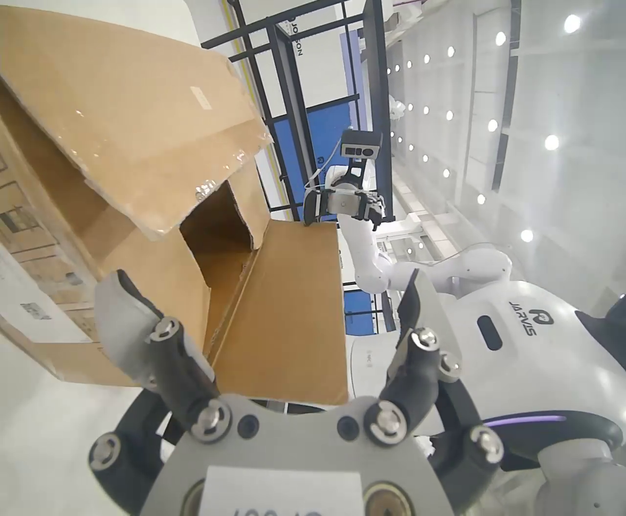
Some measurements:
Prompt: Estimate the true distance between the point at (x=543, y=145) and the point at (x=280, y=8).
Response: 4071 millimeters

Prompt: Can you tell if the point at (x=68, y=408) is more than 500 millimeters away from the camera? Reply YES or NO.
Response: NO

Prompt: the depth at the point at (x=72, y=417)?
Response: 212 millimeters

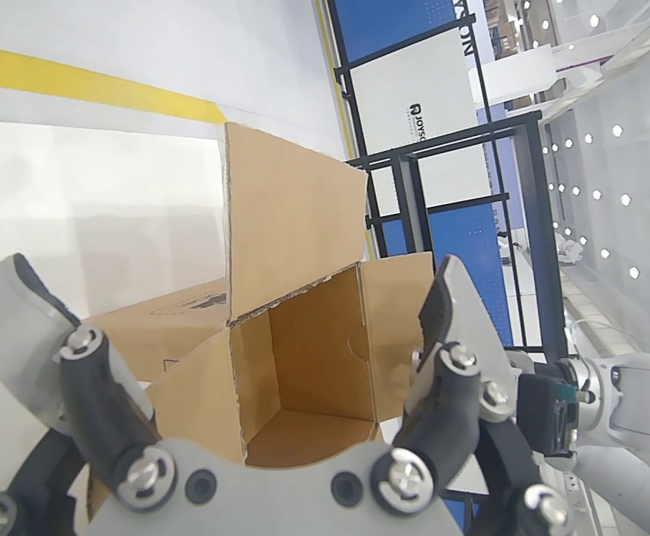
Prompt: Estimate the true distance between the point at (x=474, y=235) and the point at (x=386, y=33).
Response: 1824 millimeters

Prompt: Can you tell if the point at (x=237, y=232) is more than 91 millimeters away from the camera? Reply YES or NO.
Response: YES

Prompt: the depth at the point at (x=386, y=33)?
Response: 2797 millimeters

